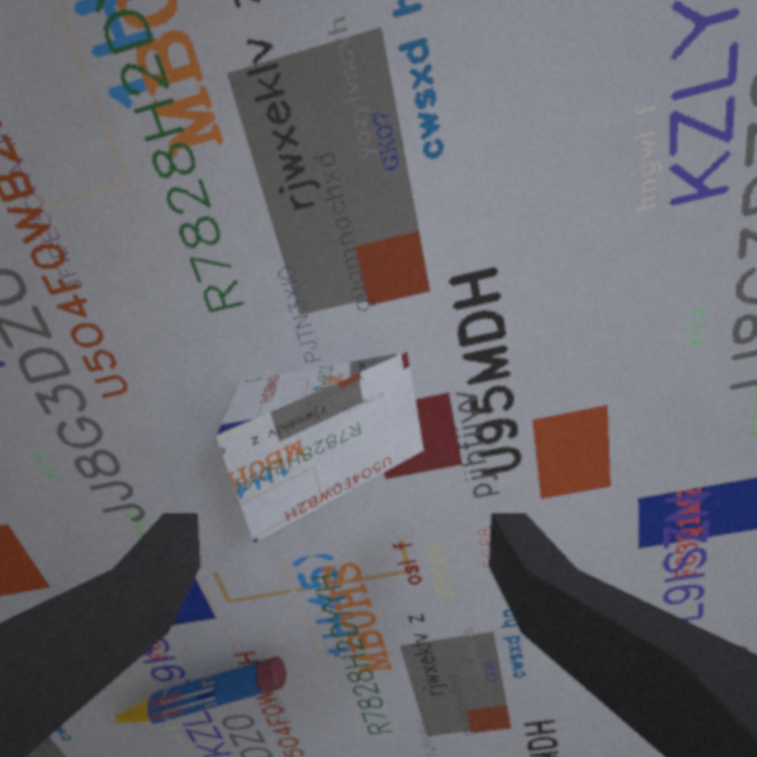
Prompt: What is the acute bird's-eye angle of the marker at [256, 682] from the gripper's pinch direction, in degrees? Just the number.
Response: 24

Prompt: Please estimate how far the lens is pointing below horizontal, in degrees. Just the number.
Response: 63

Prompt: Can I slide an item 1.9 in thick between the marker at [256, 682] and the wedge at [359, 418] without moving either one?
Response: yes

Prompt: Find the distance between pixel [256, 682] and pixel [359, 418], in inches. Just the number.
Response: 5.6

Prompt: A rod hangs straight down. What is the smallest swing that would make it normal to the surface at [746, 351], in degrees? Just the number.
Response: 0

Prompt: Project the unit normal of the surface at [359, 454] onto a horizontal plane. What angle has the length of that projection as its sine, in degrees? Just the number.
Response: 30

